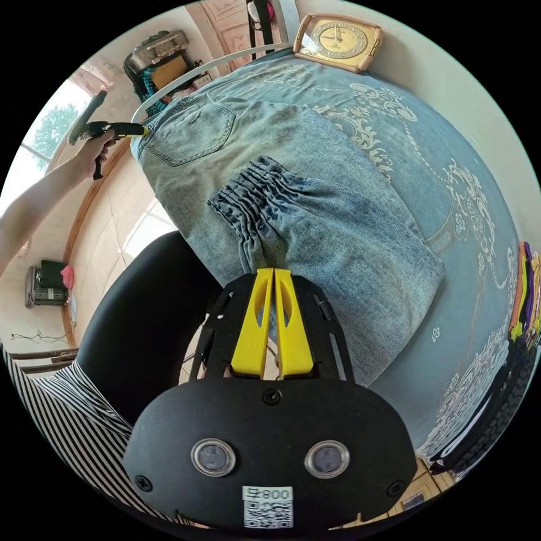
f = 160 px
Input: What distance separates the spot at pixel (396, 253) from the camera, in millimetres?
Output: 193 mm.
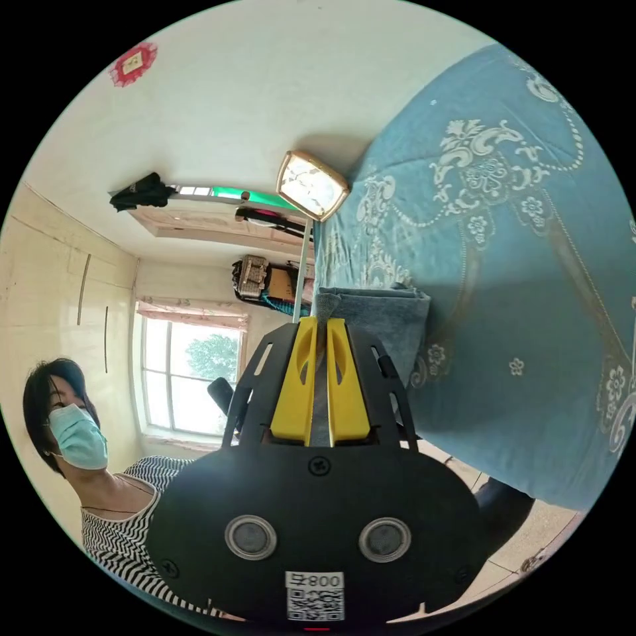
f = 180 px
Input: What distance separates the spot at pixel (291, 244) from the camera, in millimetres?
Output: 2419 mm.
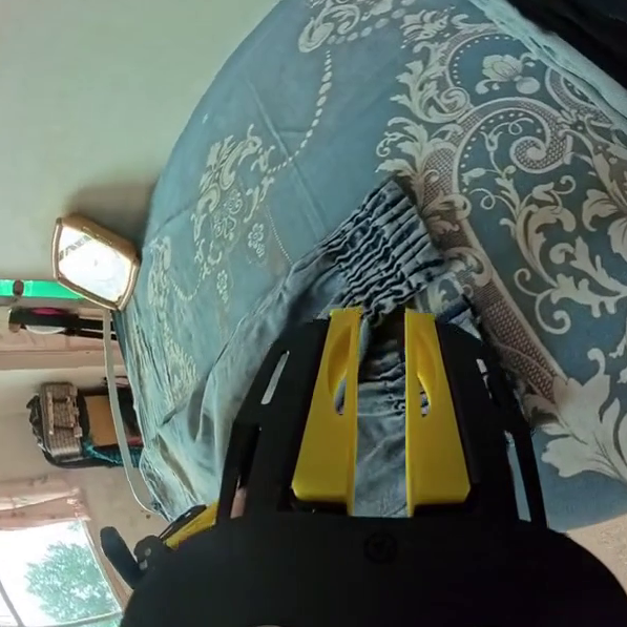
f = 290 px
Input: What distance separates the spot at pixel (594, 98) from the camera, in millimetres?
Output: 124 mm.
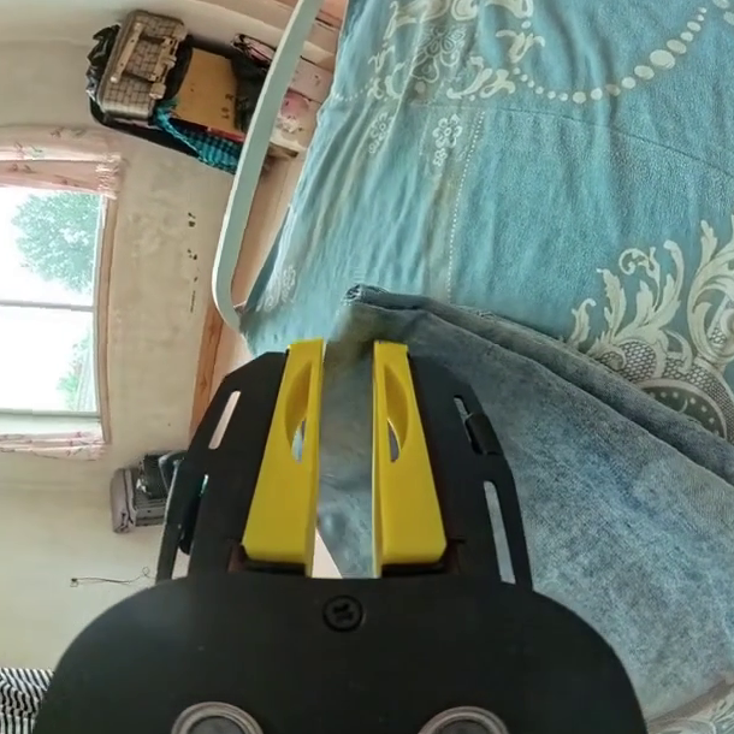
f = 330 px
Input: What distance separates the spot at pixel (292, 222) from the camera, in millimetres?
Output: 581 mm.
